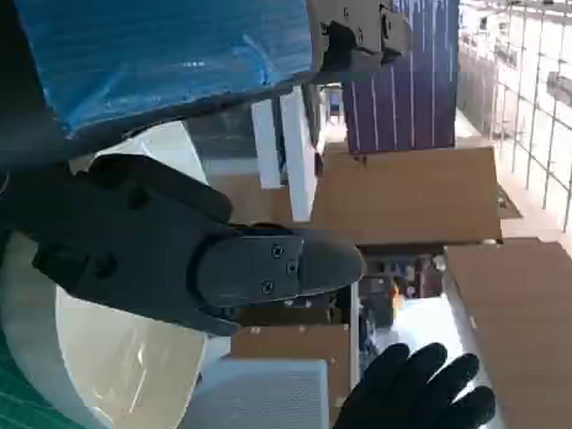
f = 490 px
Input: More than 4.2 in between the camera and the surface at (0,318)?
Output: Yes
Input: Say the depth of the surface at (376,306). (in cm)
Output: 269.5
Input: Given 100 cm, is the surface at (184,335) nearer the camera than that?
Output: Yes
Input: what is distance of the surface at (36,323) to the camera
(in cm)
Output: 25.3
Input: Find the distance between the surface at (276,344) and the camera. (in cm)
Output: 242.0
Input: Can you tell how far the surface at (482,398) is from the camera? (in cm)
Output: 34.7
